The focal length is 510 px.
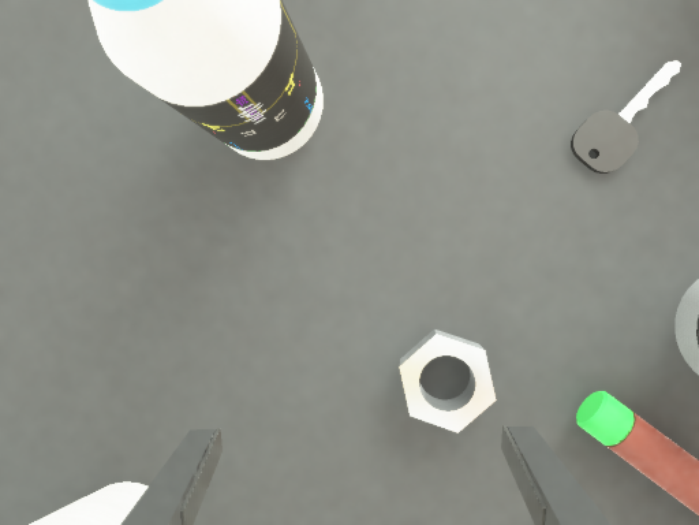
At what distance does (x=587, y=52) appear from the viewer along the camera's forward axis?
201 millimetres

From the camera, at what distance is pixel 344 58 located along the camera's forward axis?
0.212 metres

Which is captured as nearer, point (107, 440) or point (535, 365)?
point (535, 365)

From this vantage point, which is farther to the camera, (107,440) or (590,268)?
(107,440)

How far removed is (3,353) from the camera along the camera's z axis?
0.748 feet

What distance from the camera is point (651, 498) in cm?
19.5

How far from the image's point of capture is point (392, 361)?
208 millimetres

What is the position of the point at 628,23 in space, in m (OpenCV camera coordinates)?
(0.109, -0.093, 0.199)

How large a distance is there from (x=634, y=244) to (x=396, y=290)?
9.4 centimetres

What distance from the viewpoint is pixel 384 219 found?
0.686 feet

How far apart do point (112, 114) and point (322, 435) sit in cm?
16.6

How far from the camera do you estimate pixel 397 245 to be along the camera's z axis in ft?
0.683

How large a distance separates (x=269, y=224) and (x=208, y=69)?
0.303 feet

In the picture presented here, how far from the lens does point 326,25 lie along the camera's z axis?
213mm

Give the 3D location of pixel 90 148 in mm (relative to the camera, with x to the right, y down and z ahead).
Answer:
(-114, -50, 225)

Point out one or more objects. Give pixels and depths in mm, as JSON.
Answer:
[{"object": "nut", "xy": [447, 408], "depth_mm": 193}, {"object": "key", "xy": [616, 129], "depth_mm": 196}, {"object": "bottle", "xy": [219, 67], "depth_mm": 129}]

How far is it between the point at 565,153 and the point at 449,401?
4.25 inches
